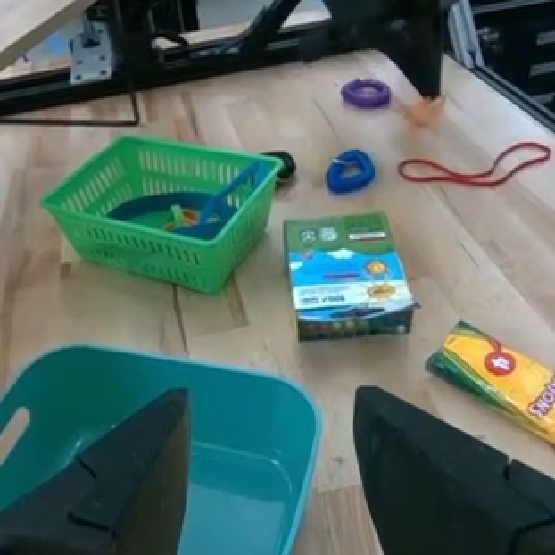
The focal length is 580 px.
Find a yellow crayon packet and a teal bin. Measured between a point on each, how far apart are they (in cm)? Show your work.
Yellow crayon packet: pixel (545, 400), depth ≈ 29.2 cm
Teal bin: pixel (84, 384), depth ≈ 31.0 cm
Offset across the image ≈ 23.8 cm
Depth offset = 31.0 - 29.2 = 1.8 cm
Straight-line distance = √(offset across the image² + depth offset²) = √(23.8² + 1.8²) = 23.9 cm
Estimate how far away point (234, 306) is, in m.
0.400
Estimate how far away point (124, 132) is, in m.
0.626
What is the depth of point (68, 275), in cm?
44.8
